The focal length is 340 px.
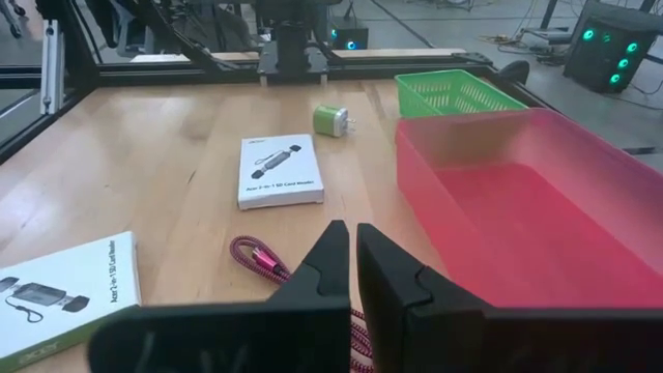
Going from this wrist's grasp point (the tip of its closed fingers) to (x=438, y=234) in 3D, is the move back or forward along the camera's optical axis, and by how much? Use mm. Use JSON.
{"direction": "forward", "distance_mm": 171}

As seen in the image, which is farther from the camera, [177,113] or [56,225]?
[177,113]

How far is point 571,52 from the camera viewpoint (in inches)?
120.66

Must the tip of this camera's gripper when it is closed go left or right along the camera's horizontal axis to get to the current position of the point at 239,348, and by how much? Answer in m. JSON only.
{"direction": "left", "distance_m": 0.020}

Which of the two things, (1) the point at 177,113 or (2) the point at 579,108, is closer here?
(1) the point at 177,113

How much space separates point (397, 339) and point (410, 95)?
16.61 inches

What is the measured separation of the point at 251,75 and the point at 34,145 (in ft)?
1.078

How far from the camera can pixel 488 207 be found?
1.110ft

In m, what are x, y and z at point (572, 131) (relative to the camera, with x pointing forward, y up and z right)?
(0.346, 0.056, 0.250)

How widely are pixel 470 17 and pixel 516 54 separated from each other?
1.091 m

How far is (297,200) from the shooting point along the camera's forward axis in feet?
1.101

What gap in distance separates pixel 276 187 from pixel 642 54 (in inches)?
137.78

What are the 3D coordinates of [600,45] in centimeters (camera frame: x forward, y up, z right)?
(278.8, 116.4, 225.1)

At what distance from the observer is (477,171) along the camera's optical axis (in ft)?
1.273

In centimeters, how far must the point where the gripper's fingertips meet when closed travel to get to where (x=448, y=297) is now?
4.9

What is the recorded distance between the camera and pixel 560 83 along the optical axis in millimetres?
2964

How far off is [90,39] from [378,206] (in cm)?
56.7

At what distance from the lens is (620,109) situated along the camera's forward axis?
2.534 meters

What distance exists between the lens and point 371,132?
1.525 ft

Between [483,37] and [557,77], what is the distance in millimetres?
858

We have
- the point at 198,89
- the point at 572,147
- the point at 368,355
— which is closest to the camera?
the point at 368,355

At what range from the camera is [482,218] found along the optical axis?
32.6cm

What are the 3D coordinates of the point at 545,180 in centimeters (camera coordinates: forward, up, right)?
(37.4, 0.5, 24.0)

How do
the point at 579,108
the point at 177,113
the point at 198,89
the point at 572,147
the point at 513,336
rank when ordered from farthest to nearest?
the point at 579,108 → the point at 198,89 → the point at 177,113 → the point at 572,147 → the point at 513,336

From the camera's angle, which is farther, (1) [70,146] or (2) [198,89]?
(2) [198,89]

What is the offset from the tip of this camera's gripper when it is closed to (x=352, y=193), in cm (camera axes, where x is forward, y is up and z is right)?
(24.7, 1.0, 1.3)

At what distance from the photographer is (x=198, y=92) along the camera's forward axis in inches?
22.39
